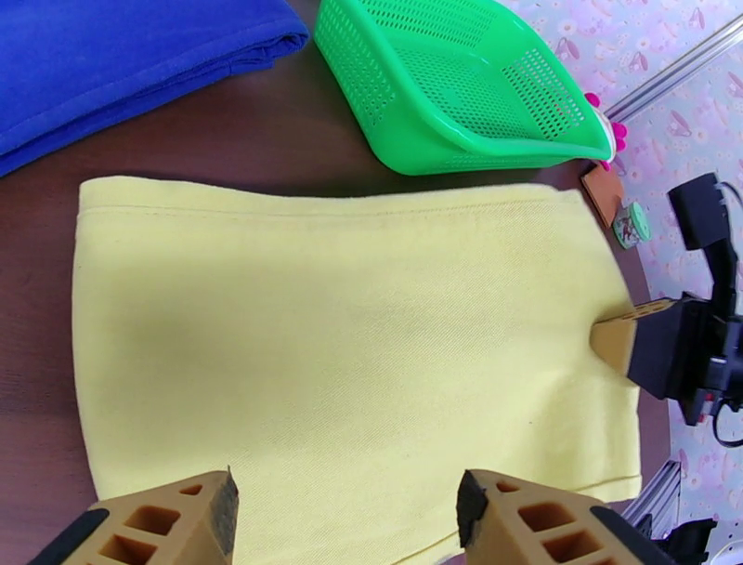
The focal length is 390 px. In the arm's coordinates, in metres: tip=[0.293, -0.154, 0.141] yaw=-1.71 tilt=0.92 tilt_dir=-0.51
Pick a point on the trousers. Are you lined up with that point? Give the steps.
Trousers: pixel (344, 325)
Where the gripper would land if lowered straight down: (258, 454)
Gap right in the picture ≈ 0.050 m
Gap up in the picture ≈ 0.079 m
Picture right, in the arm's axes = (cos(yaw), sin(yaw)) = (cos(-1.71), sin(-1.71)) = (-0.139, -0.990)
Picture up, in the arm's axes = (-sin(yaw), cos(yaw)) = (0.990, -0.139)
Move = gap right × picture right + gap up × picture up = 0.050 × (-0.139, -0.990) + 0.079 × (0.990, -0.139) = (0.071, -0.060) m
New position = tip + move = (0.293, -0.154) + (0.071, -0.060) = (0.364, -0.214) m
Length of the move = √(0.071² + (-0.060)²) = 0.093 m
Lined up (within 0.02 m)? 0.093 ≥ 0.02, so no
